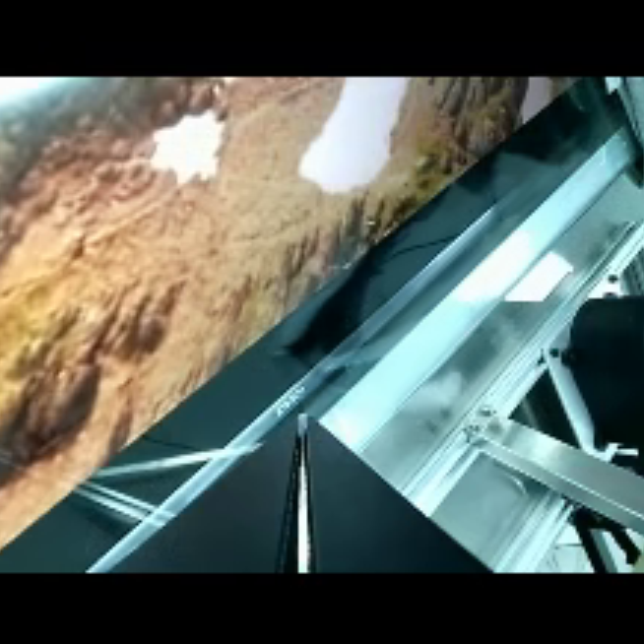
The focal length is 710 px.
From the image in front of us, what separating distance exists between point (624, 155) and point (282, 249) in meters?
0.470

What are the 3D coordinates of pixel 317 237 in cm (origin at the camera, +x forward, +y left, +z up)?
(51.7, 0.3, 6.1)

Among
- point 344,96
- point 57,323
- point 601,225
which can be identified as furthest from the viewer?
point 601,225

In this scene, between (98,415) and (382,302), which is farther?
(382,302)

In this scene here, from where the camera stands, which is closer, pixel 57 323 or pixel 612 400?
pixel 57 323

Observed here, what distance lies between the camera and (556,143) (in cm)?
71.7

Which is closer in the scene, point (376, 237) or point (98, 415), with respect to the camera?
point (98, 415)

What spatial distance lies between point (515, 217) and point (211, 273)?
1.088 ft

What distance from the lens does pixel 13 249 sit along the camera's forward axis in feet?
1.233

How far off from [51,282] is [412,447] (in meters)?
0.301

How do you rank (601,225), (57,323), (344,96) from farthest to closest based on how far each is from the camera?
(601,225) → (344,96) → (57,323)

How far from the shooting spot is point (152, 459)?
1.398ft

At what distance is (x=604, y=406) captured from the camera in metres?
0.656

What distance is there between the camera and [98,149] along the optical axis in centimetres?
40.8

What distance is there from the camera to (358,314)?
542mm

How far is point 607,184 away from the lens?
751mm

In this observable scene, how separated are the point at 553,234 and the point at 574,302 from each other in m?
0.067

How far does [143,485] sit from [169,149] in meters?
0.207

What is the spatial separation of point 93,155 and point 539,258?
42.2 centimetres

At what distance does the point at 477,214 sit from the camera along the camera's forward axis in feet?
2.096

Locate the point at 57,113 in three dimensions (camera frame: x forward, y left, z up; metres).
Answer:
(0.393, 0.147, 0.116)

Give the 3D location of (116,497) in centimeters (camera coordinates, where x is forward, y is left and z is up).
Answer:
(41.1, 12.0, -10.3)

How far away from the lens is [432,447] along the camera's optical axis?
1.854 ft
